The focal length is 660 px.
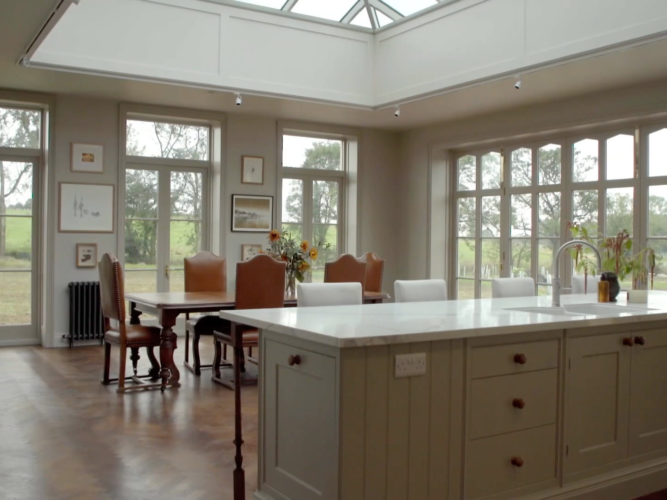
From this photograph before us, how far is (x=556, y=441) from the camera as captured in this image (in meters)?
2.98

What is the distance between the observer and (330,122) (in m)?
9.13

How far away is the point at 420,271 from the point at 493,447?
663 cm

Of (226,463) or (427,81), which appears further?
(427,81)

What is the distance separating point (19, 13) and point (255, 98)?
9.87 feet

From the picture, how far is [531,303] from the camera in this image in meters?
3.95

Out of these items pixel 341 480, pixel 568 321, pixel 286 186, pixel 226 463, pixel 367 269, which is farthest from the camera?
pixel 286 186

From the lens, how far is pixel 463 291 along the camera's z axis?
917 centimetres

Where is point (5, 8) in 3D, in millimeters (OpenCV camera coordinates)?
(-2399, -1768, 4850)

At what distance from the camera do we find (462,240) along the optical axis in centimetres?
917

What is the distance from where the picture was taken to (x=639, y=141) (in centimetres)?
695

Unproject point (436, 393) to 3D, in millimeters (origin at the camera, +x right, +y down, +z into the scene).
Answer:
(409, 569, 2629)

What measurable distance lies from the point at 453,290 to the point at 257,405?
4.98 meters

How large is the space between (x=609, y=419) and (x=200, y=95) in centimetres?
570

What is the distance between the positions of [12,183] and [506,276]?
6.10m

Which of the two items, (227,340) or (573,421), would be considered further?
(227,340)

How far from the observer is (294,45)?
7.61 metres

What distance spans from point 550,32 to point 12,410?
545 cm

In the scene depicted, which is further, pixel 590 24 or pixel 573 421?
pixel 590 24

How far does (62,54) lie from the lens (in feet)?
20.7

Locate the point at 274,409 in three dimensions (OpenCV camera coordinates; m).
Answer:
(-0.25, 0.68, 2.82)

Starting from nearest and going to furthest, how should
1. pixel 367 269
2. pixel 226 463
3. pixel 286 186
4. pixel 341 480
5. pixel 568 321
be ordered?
pixel 341 480
pixel 568 321
pixel 226 463
pixel 367 269
pixel 286 186

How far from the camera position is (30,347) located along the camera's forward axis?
740cm
